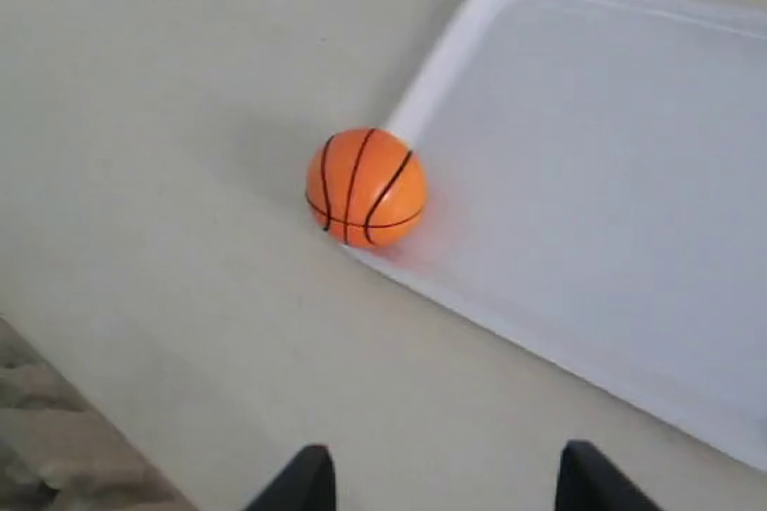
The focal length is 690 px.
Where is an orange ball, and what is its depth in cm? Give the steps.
Location: (366, 187)
Edges: (307, 188), (427, 188)
Apparent size = 427 - 307 = 120 px
Physical size ≈ 5.7 cm
Distance = focal length * physical size / apparent size = 690 * 5.7 / 120 = 32.8 cm
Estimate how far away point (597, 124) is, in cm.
35.7
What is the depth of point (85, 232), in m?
0.461
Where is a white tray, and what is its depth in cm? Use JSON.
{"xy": [676, 211], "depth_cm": 32.6}
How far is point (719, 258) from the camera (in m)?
0.311
